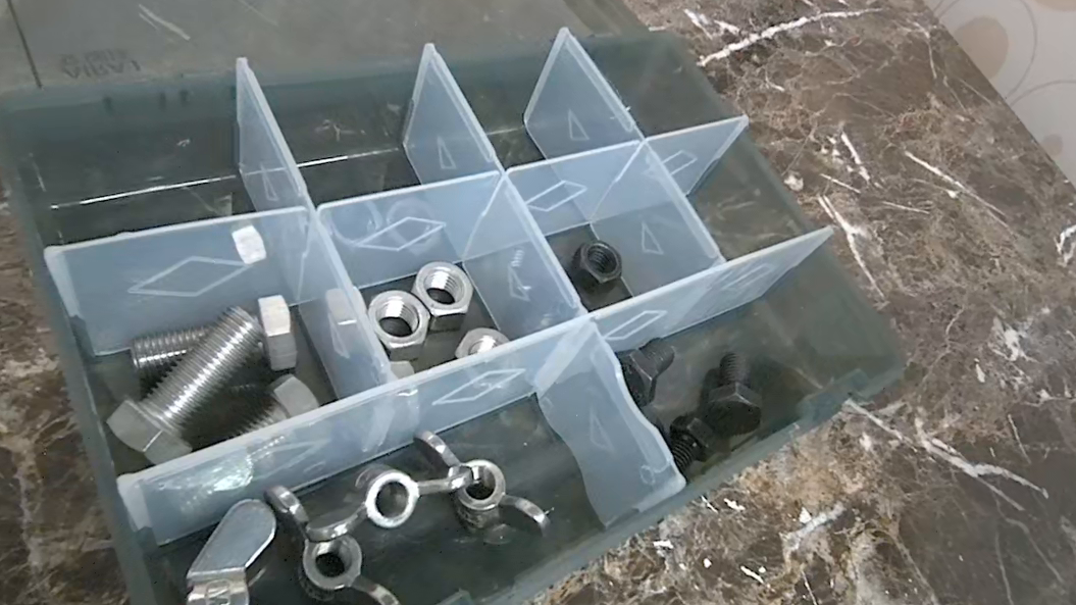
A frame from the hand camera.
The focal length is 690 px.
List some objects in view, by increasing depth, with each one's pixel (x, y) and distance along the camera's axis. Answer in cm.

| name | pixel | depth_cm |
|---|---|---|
| silver bolt | [157, 425] | 20.1 |
| silver bolt | [291, 397] | 22.0 |
| silver bolt | [151, 355] | 22.2 |
| silver hex nut | [274, 311] | 23.1 |
| silver hex nut | [401, 321] | 27.2 |
| black bolt | [689, 443] | 27.8 |
| silver hex nut | [445, 290] | 28.7 |
| black bolt | [732, 407] | 29.1 |
| black nut | [596, 265] | 32.3 |

